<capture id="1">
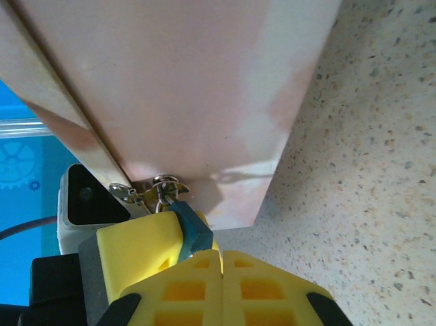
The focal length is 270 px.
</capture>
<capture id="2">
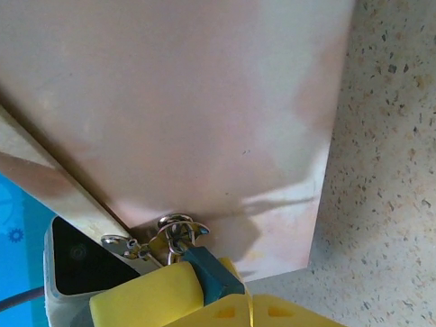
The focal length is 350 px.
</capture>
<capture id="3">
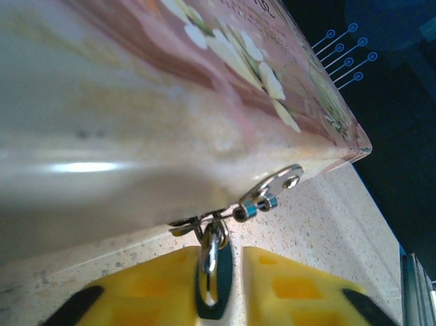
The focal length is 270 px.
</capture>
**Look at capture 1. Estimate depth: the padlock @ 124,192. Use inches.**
4.8

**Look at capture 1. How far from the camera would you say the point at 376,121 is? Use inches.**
4.7

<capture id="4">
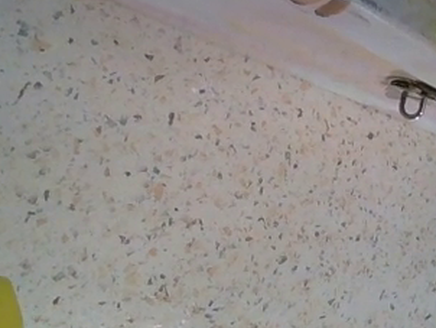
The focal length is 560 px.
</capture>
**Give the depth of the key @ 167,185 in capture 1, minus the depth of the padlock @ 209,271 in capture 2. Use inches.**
0.8

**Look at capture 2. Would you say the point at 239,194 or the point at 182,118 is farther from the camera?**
point at 239,194

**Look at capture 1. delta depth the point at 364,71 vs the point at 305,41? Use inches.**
2.2

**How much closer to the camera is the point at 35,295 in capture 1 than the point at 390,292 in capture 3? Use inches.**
7.5

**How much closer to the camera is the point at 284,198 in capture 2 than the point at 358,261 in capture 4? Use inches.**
5.3

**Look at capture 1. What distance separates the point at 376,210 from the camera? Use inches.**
4.9

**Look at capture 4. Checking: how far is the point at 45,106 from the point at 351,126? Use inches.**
5.2

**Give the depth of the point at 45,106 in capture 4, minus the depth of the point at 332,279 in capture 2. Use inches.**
-2.0

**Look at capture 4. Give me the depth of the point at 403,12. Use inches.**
4.8

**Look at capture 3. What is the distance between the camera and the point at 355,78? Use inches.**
21.6

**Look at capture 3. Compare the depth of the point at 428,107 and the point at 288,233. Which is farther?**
point at 428,107

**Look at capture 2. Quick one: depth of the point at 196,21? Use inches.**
2.5

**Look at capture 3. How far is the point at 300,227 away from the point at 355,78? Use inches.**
17.7

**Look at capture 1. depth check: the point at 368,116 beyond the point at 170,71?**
yes

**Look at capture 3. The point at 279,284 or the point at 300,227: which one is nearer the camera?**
point at 279,284

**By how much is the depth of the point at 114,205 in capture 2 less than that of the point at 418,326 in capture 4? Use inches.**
7.4

